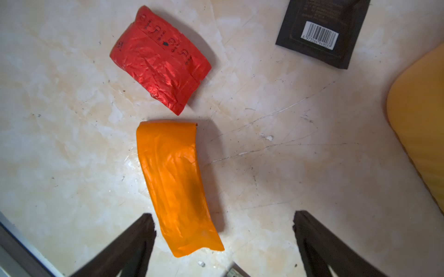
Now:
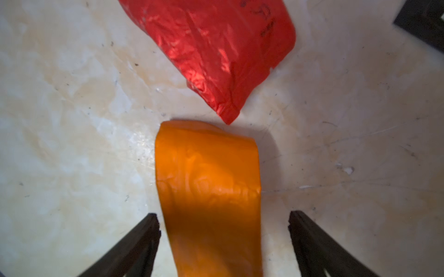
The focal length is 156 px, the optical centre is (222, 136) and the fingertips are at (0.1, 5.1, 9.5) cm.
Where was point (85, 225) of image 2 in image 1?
[95, 202]
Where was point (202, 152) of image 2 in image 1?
[163, 132]
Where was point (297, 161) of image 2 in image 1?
[233, 136]
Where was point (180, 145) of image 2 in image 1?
[150, 131]
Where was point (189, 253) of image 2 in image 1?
[163, 203]
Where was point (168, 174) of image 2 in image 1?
[145, 149]
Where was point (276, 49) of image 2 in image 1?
[198, 70]
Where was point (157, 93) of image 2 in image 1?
[138, 106]
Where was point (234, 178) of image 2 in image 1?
[180, 142]
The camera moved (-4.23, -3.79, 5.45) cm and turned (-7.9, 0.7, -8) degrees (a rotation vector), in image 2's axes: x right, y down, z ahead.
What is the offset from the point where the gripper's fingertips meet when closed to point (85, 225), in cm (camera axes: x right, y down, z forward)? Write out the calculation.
Same point in image 1: (95, 202)
Lens distortion: small
With the camera's turn undone = (95, 202) rotated by (7.9, -0.7, 8) degrees = (91, 161)
Parallax in y = 161 - 225 = -64 px
Pixels from centre = 161 - 136 = 25 px
Depth = (focal length · move down - pixels from centre · move ahead) / parallax = (156 · (-3.79) - 25 · 5.45) / (-64) = (-591.24 - 136.25) / (-64) = -727.49 / (-64) = 11.4 cm
Right of the camera ≈ -10.1 cm
Down from the camera ≈ 6.1 cm
From the fingertips = (right, down, depth) - fingertips = (-10.1, 6.1, 11.4) - (0.1, 5.1, 9.5) = (-10.2, 1.0, 1.9) cm
Is that point where the fingertips would close? no
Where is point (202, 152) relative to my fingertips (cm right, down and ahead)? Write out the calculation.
Same point in image 1: (163, 132)
Lens distortion: small
With the camera's turn undone = (163, 132) rotated by (7.9, -0.7, 8) degrees = (162, 102)
Parallax in y = 102 - 152 = -50 px
Pixels from centre = 102 - 136 = -34 px
Depth = (focal length · move down - pixels from centre · move ahead) / parallax = (156 · (-3.79) - (-34) · 5.45) / (-50) = (-591.24 - (-185.3)) / (-50) = -405.94 / (-50) = 8.1 cm
Right of the camera = (x - centre x) · depth / focal length = (202 - 222) · 8.1 / 156 = -1.0 cm
Down from the camera = (y - centre y) · depth / focal length = (152 - 136) · 8.1 / 156 = 0.8 cm
From the fingertips = (right, down, depth) - fingertips = (-1.0, 0.8, 8.1) - (0.1, 5.1, 9.5) = (-1.1, -4.3, -1.4) cm
Is that point where the fingertips would close? no
